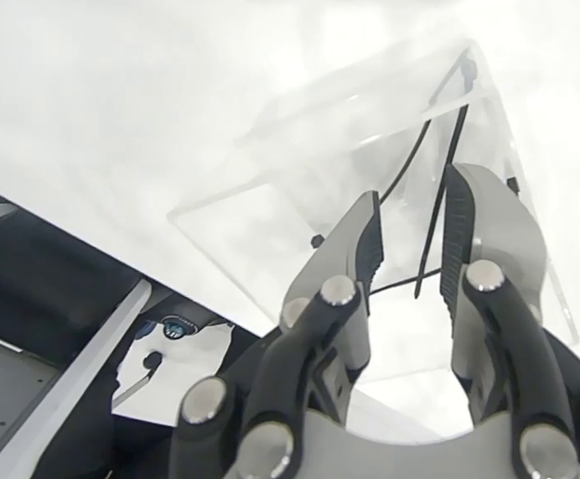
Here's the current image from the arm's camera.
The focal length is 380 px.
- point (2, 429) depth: 0.554 m.
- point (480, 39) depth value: 0.093 m.
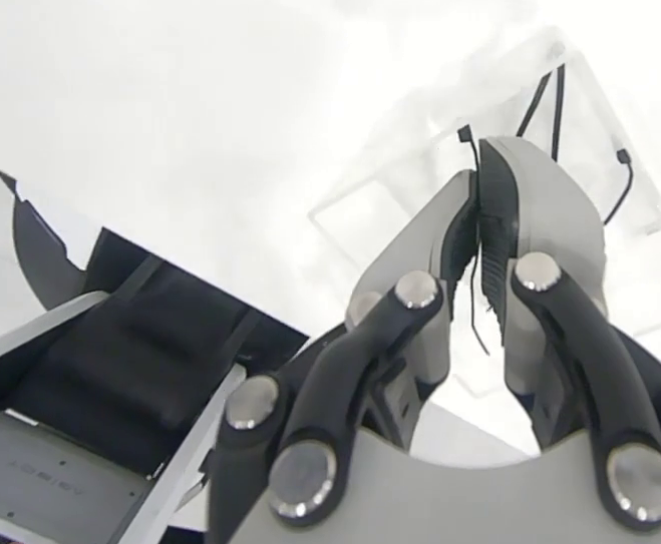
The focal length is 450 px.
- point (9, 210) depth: 1.318 m.
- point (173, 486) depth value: 0.529 m.
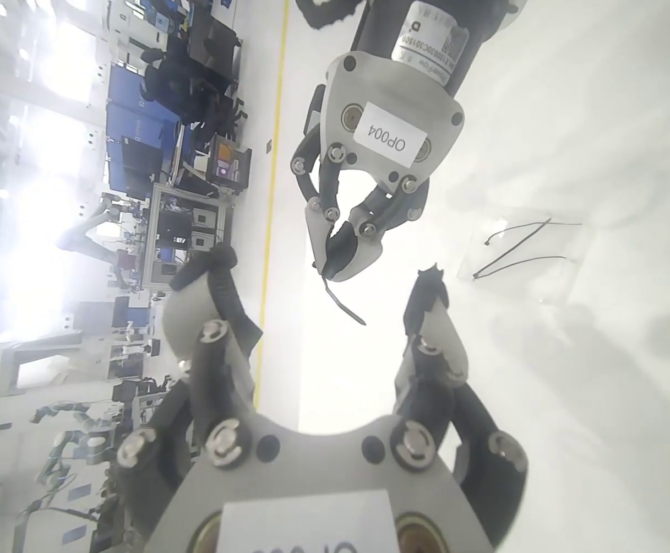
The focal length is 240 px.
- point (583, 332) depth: 0.263 m.
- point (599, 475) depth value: 0.247 m.
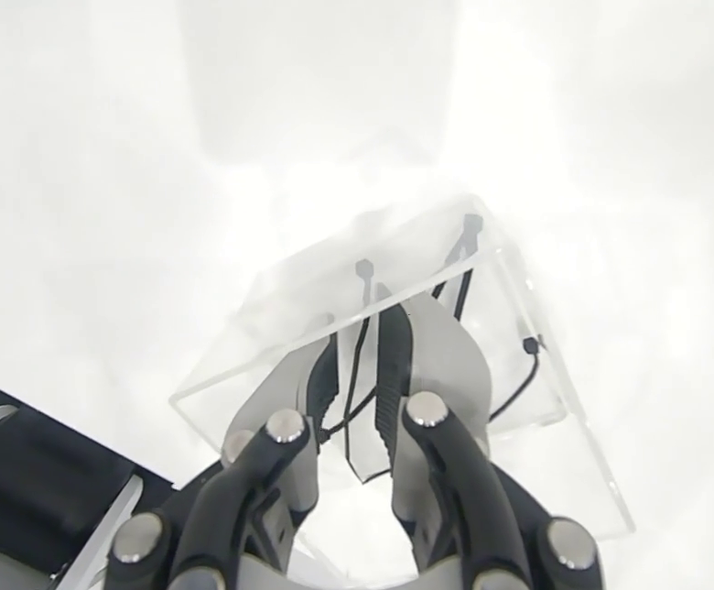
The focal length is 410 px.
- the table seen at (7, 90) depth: 0.120 m.
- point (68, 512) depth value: 0.520 m.
